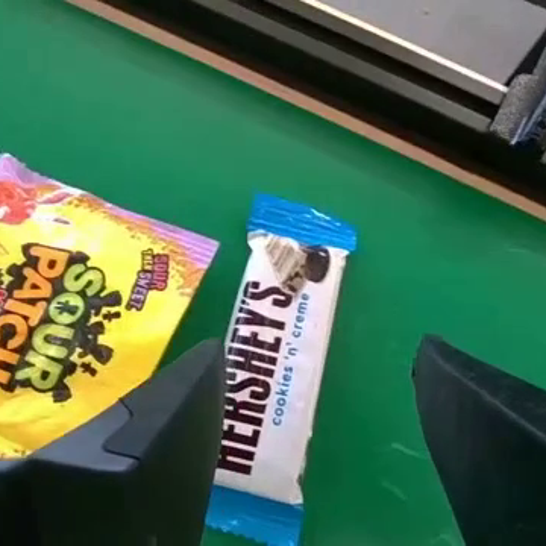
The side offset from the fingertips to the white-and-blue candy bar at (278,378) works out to 1.1 centimeters to the left.
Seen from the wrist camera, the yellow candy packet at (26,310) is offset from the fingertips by 7.8 centimeters to the left.
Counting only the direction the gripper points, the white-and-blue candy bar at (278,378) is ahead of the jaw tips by 1.9 centimeters.
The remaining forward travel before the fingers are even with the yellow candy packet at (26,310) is 2.2 centimeters.
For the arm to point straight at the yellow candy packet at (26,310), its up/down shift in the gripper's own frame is 0.1 centimeters up.
